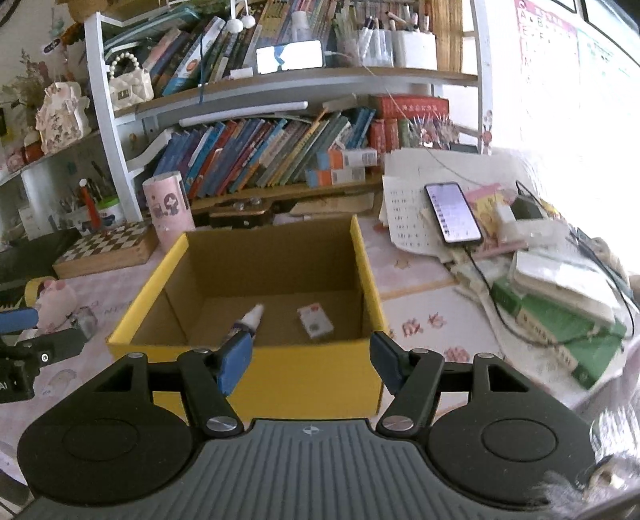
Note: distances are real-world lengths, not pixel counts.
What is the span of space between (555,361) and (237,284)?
1.463 ft

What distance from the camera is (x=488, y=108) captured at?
59.3 centimetres

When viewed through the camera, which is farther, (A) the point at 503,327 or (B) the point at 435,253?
(B) the point at 435,253

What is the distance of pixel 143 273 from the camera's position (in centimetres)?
53.3

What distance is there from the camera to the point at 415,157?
23.46 inches

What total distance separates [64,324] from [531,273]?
2.520 feet

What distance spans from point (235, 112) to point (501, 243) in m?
0.62

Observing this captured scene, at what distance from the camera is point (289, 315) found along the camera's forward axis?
40.2cm

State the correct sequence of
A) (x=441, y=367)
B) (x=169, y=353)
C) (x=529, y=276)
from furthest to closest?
(x=529, y=276) → (x=169, y=353) → (x=441, y=367)

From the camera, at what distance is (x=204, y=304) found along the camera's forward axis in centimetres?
43.6

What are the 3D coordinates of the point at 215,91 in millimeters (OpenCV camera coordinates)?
(-204, -378, 551)

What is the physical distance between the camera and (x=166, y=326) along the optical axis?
317 millimetres

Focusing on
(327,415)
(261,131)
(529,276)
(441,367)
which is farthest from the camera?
(261,131)

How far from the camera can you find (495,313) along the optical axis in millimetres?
338

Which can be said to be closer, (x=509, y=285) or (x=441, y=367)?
(x=441, y=367)

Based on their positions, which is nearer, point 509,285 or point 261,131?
point 509,285

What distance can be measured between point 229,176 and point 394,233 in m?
0.45

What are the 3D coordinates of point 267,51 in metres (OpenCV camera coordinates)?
(-0.092, -0.482, 0.542)

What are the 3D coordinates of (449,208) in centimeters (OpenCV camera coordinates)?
(25.6, -10.3, 49.5)

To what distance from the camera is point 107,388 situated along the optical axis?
2.49 inches

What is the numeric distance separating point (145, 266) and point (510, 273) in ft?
2.16

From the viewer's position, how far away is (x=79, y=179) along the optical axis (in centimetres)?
81.9

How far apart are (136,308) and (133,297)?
0.25 meters
